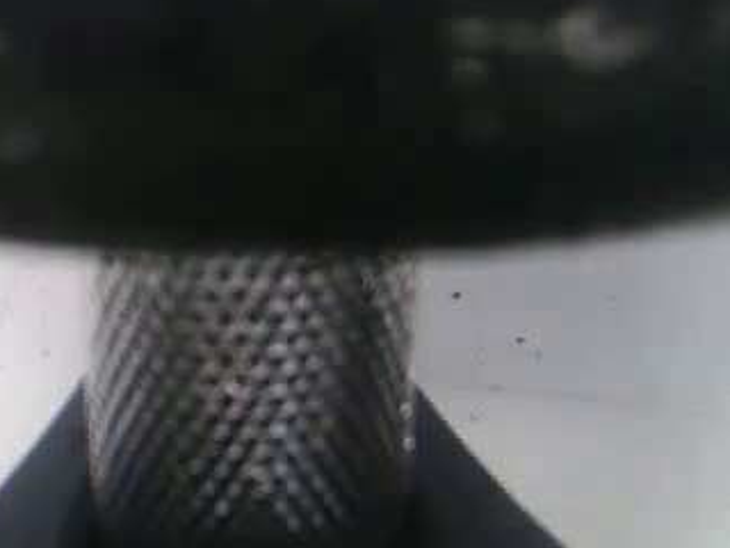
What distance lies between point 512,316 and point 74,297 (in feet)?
0.210

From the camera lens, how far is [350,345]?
8.6 centimetres

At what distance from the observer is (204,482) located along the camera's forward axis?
8.4 cm

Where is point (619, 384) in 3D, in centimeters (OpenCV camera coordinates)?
(3.5, 1.5, 16.5)

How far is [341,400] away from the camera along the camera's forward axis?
0.282 ft

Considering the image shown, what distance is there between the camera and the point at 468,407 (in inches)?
6.56

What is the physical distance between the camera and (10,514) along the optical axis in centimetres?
8.4

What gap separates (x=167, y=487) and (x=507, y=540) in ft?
0.081

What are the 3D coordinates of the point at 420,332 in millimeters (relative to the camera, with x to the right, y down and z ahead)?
(8, 8, 166)

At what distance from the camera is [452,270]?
6.49 inches

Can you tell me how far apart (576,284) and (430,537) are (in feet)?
0.273

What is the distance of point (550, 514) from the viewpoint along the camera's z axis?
16.8cm

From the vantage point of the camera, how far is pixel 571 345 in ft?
0.540

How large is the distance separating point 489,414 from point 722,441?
3.1 centimetres

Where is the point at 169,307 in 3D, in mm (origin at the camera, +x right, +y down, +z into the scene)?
(-15, 3, 84)

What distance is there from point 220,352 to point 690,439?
10.0cm

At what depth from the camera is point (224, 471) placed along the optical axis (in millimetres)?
84

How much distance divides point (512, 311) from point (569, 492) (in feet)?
0.086
